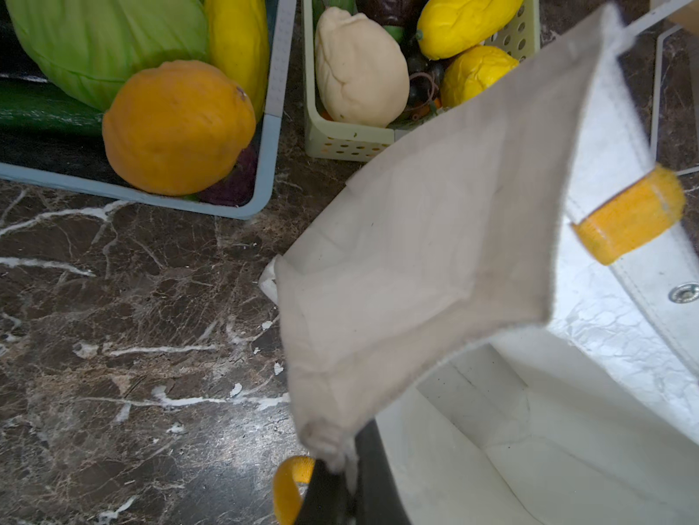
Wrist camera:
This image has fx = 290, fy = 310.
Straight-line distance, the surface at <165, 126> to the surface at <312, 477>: 164 mm.
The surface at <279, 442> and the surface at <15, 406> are 203 mm apart.
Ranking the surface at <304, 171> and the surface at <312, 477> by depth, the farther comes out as the surface at <304, 171>.
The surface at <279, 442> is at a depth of 271 mm.
